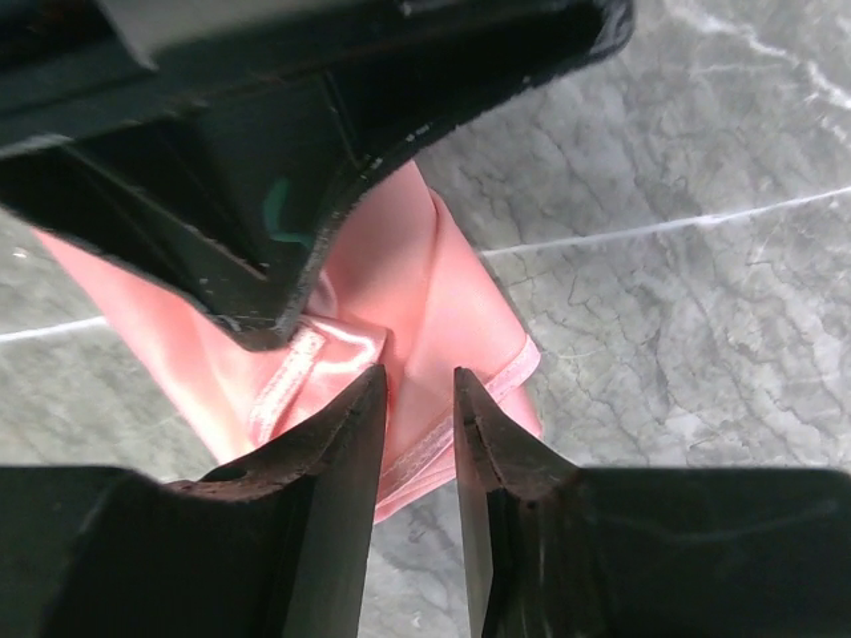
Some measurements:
axial distance tip to the pink cloth at (406, 299) (mm) ... 20
hand lateral shift for the pink cloth at (406, 299) (mm; positive means left) ... 3
